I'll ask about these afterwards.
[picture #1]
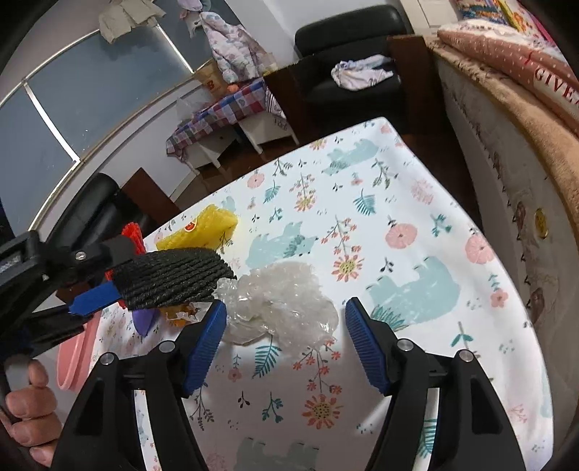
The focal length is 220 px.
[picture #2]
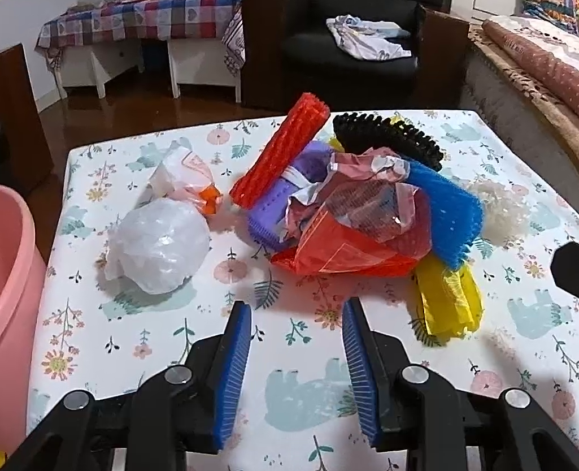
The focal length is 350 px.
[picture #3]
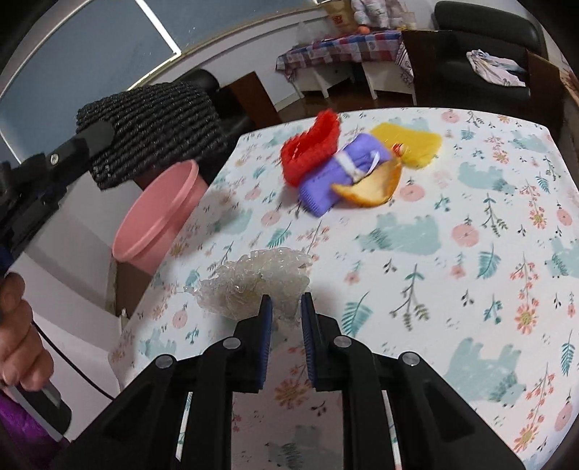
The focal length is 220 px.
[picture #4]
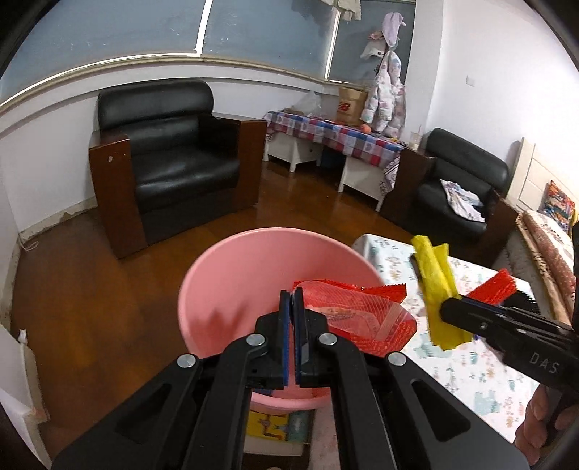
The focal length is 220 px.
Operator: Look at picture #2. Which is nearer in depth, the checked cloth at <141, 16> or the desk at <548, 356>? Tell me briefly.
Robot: the desk
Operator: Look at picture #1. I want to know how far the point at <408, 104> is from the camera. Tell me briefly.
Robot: Approximately 80.0 centimeters.
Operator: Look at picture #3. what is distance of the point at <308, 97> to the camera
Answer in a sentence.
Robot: Its depth is about 185.0 centimeters.
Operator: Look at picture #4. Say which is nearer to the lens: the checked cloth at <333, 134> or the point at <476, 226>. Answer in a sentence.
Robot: The point at <476, 226> is the nearer one.
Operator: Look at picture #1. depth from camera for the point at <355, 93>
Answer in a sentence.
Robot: The point at <355, 93> sits about 85.8 centimeters away.
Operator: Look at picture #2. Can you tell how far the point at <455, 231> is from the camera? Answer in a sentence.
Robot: It's about 18.9 centimeters away.
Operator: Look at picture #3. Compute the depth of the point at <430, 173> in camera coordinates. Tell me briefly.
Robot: Close to 17.1 centimeters.
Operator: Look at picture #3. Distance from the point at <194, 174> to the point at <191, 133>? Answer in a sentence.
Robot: It comes to 20.8 centimeters.
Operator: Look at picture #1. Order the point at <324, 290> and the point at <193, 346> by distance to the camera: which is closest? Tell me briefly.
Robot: Looks like the point at <193, 346>.
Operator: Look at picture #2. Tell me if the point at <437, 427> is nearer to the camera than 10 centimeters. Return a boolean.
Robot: true
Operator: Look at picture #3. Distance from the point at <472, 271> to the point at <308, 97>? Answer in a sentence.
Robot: That's roughly 228.9 centimeters.
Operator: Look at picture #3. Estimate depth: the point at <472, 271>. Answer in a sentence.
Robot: Its depth is about 11.2 centimeters.
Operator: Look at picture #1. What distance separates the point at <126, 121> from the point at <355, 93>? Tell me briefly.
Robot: Roughly 185.5 centimeters in a straight line.
